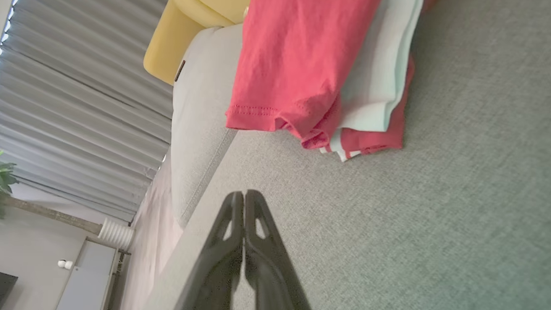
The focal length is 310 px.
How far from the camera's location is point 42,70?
125.18 inches

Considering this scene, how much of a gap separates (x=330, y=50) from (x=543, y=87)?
0.097 m

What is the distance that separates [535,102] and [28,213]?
13.544ft

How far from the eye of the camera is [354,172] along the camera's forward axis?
19.7 cm

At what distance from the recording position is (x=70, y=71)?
3272mm

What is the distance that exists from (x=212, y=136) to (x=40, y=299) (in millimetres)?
2840

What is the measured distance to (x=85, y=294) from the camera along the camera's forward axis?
2288mm

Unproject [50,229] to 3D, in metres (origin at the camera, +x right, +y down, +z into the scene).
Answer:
(-2.484, 0.816, 3.040)

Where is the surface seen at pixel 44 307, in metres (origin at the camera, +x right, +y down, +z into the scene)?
(-1.986, 1.309, 2.297)

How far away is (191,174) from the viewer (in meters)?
0.700

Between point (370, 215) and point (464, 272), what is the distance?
2.11 inches

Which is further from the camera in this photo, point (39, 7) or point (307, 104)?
point (39, 7)

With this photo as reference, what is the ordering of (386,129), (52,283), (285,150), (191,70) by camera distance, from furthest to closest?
(52,283) → (191,70) → (285,150) → (386,129)

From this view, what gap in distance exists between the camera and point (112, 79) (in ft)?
11.287

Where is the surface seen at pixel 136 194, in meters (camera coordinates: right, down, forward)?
(-1.917, 0.545, 3.984)

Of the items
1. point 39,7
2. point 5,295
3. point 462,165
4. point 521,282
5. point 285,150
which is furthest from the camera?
point 39,7

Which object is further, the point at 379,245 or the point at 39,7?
the point at 39,7

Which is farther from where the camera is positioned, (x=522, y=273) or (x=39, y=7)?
(x=39, y=7)

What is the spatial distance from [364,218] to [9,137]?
14.658ft

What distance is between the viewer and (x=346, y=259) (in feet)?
0.569

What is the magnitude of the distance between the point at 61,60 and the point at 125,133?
1047 mm

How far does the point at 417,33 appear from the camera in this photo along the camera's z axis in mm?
207

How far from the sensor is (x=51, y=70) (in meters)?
3.212
